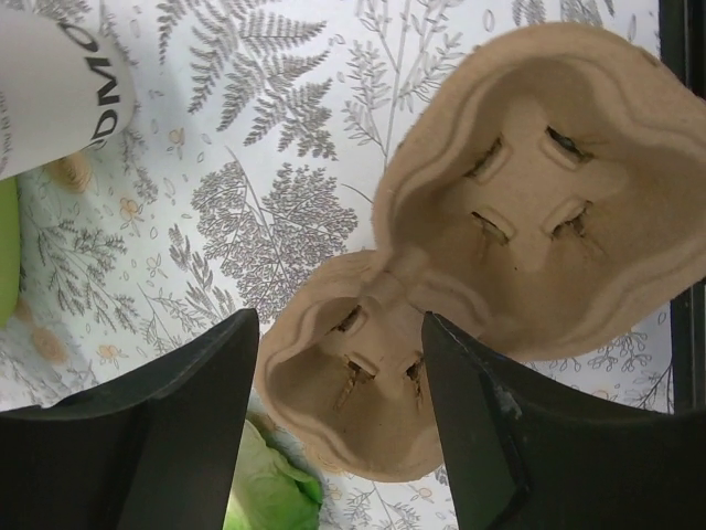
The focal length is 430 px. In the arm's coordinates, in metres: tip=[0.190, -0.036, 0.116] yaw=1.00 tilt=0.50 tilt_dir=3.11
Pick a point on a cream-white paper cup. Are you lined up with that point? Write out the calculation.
Cream-white paper cup: pixel (67, 91)
Where the gripper would land: (363, 280)
Gap right in the picture ~ -0.148 m
Gap up in the picture ~ 0.069 m
Picture right, in the arm's axes = (cos(yaw), sin(yaw)) = (cos(1.00), sin(1.00)) = (0.540, 0.841)
Picture up, in the arm's axes = (-sin(yaw), cos(yaw)) = (-0.841, 0.540)
Move = gap right * picture right + gap up * picture up = -0.148 * (0.540, 0.841) + 0.069 * (-0.841, 0.540) = (-0.138, -0.087) m
New position = tip + move = (0.190, -0.036) + (-0.138, -0.087) = (0.052, -0.123) m
Distance to move = sqrt((-0.138)**2 + (-0.087)**2) = 0.163 m
Lined up (within 0.02 m)? 0.163 >= 0.02, so no
